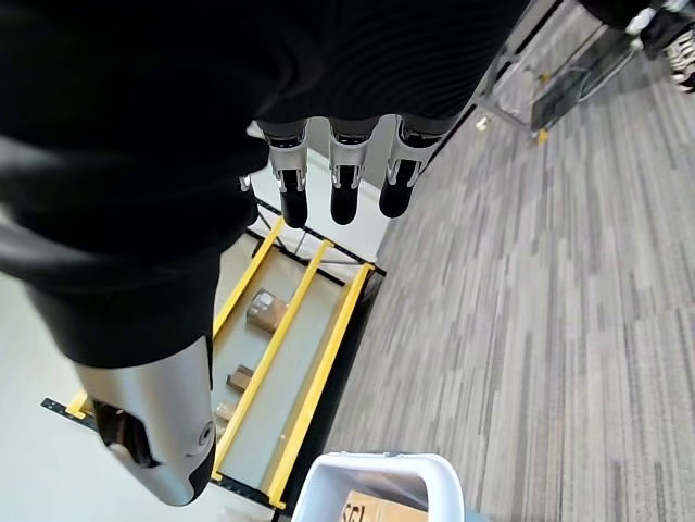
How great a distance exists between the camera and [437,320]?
1.34m

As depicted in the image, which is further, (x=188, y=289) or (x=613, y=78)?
(x=613, y=78)

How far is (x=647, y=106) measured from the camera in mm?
882

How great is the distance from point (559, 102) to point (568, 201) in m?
0.56

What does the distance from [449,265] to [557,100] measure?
0.73m

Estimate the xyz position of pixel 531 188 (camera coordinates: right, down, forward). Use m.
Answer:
(0.686, -0.305, 1.180)

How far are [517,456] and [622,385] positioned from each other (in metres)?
0.26

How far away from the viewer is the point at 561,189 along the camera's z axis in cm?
103.0

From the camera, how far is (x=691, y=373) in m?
0.51

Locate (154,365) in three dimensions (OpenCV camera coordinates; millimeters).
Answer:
(-43, 21, 83)

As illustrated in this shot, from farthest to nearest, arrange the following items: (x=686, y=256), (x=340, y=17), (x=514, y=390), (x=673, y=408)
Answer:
(x=514, y=390) → (x=686, y=256) → (x=673, y=408) → (x=340, y=17)

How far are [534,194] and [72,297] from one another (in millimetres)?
1329

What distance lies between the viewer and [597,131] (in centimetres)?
101.0

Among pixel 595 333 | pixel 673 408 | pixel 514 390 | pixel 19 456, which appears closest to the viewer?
pixel 673 408

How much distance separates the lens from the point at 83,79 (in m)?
0.05

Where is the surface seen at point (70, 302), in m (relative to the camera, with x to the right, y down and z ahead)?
(-0.051, 0.005, 0.067)

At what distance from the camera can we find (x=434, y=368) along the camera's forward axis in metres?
1.20

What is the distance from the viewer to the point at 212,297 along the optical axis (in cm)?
8.6

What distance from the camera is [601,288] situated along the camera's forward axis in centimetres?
74.3

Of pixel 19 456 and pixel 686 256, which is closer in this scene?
pixel 686 256

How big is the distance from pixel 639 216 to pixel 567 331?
29.2cm

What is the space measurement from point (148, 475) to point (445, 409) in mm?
1062
